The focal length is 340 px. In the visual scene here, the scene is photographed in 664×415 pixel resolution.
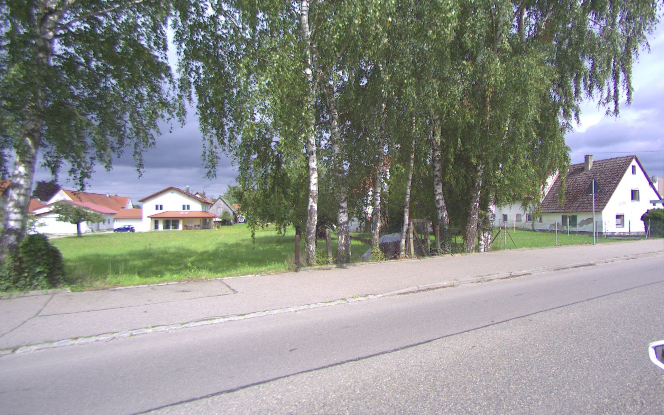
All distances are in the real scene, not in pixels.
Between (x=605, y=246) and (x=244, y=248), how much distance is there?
63.3 ft

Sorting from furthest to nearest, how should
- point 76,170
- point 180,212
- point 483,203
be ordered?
point 180,212
point 483,203
point 76,170

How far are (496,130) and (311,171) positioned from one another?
19.4 feet

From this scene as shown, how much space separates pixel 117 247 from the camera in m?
24.5

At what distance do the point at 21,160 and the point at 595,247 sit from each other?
58.1 feet

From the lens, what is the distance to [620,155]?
33910 millimetres

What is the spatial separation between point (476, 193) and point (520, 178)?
270 cm

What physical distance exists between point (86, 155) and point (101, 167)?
102 cm

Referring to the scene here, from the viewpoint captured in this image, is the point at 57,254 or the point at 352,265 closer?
the point at 57,254

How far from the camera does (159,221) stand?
6829 centimetres

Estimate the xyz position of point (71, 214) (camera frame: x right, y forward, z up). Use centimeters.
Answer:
(-3268, 4228, -59)

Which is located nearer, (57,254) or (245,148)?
(57,254)

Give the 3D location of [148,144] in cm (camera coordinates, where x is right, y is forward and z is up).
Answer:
(-411, 750, 138)

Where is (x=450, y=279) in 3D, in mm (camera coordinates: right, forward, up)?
(2484, 7289, -1423)

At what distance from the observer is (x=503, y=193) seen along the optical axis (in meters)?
12.9

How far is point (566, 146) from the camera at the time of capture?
1455 centimetres

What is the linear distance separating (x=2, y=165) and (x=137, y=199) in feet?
226

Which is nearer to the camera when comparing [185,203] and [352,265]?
[352,265]

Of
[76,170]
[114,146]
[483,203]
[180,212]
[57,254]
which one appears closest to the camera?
[57,254]

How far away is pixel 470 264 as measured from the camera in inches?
358

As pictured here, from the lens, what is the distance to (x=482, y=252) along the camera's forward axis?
11.4 m

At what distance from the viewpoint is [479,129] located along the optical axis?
31.6 feet

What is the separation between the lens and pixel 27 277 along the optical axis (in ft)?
22.3
